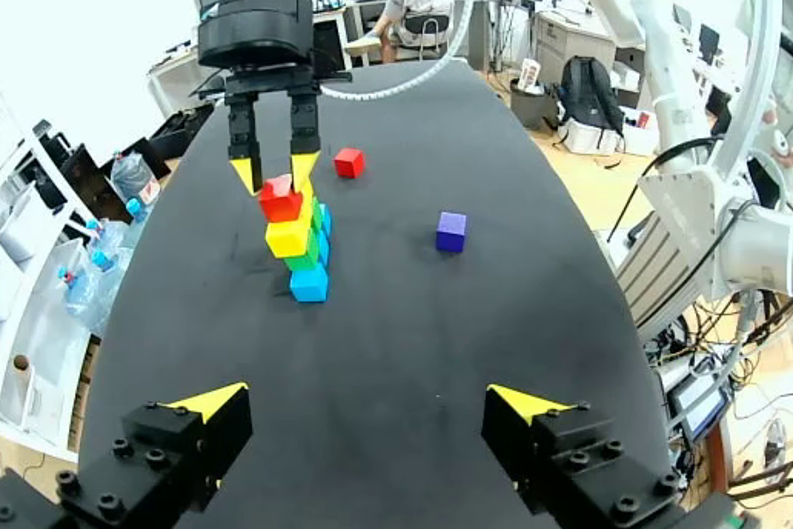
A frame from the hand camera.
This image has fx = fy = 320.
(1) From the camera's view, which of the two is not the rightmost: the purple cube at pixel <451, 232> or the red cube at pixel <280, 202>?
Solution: The red cube
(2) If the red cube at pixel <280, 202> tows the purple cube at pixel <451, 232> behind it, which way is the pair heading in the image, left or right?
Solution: Left
